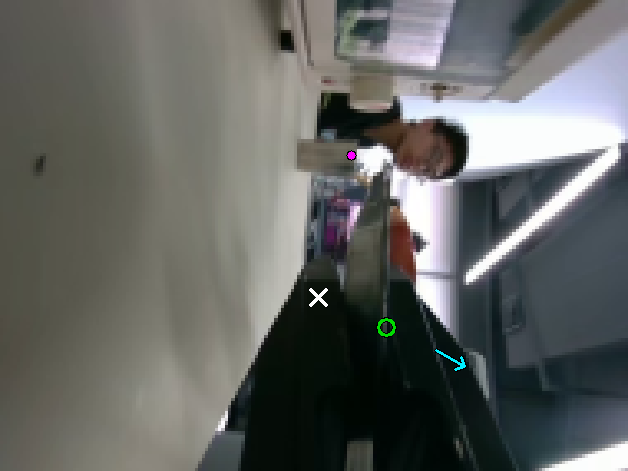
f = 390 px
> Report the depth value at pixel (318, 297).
7.0 cm.
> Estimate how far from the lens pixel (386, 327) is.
6.5 cm.
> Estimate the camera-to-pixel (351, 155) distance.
43.4 cm.
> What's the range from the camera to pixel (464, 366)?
6.3 cm.
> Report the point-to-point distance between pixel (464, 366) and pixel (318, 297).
2.7 cm.
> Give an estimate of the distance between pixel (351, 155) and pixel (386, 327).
38.6 cm.
